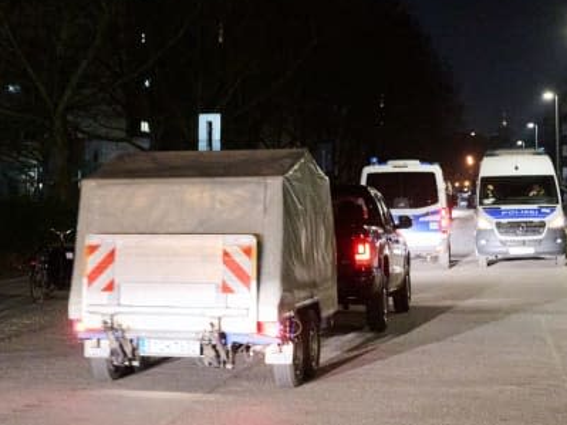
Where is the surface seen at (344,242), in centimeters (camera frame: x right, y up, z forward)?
(79, -39, 1584)

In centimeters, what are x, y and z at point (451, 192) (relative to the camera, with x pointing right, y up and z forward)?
(732, 87, 5321)

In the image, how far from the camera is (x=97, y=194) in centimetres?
1170

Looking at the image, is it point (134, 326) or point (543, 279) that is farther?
point (543, 279)

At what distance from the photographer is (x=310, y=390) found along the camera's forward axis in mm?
11443

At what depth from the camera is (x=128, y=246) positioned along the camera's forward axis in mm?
11047

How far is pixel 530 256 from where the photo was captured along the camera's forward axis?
29209mm

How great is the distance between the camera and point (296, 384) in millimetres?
11559

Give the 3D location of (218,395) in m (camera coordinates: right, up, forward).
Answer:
(-0.60, -1.68, 11.11)

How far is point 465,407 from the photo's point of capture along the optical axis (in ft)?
34.1

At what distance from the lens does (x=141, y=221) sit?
1148 centimetres

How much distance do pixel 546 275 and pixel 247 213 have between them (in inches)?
683

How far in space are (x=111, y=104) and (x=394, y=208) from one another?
1936cm

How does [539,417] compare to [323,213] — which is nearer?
[539,417]

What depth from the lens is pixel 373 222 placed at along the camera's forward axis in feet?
54.9

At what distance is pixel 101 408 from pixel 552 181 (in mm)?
20908

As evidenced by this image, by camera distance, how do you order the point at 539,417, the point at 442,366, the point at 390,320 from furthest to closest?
1. the point at 390,320
2. the point at 442,366
3. the point at 539,417

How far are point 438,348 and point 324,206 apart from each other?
2560 millimetres

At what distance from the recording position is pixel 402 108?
2439 inches

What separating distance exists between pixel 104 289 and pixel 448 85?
208ft

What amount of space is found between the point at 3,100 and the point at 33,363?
27129 millimetres

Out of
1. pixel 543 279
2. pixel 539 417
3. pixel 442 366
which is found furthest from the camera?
pixel 543 279
